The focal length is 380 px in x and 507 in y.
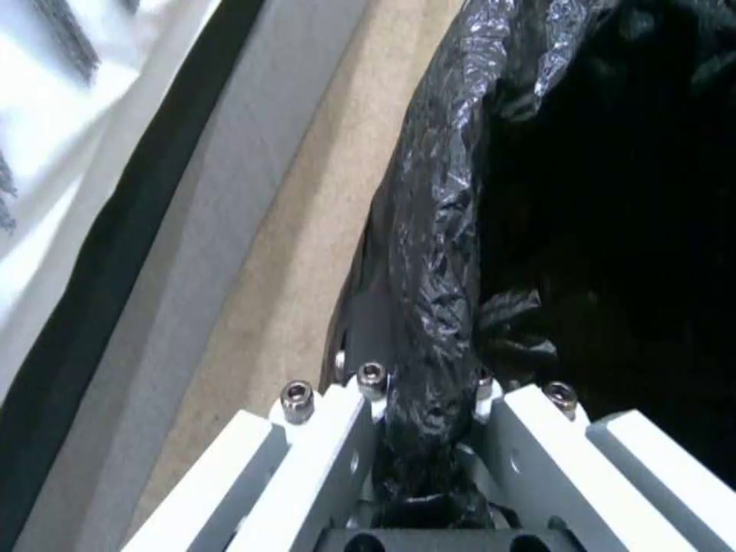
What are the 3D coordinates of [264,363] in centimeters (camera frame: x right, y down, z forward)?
(-14.7, 8.5, 51.9)

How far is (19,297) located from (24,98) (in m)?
0.090

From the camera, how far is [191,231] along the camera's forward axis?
468mm

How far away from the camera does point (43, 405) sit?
28.7cm

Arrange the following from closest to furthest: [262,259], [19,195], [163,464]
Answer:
[19,195] < [163,464] < [262,259]

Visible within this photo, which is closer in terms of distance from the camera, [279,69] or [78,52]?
[78,52]

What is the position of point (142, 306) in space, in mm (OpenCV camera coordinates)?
(-261, 22, 426)

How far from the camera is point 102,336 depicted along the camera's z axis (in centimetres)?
32.8

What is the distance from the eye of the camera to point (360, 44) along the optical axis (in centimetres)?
73.1

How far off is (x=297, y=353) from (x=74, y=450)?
0.250 metres

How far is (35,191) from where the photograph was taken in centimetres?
22.7

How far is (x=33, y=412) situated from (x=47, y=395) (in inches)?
0.45

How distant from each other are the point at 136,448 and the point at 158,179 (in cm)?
26.1

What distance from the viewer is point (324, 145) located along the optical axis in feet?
2.132

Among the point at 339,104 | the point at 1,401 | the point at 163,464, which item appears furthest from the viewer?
the point at 339,104

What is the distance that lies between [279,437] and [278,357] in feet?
1.462

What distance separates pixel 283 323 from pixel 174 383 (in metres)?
0.154

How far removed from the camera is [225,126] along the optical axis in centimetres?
47.9

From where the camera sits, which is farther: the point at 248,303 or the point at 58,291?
the point at 248,303

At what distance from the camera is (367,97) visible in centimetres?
67.1

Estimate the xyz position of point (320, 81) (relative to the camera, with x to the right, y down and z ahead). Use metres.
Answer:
(-0.091, -0.269, 0.674)

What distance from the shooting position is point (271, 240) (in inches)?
23.48

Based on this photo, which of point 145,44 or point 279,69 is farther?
point 279,69
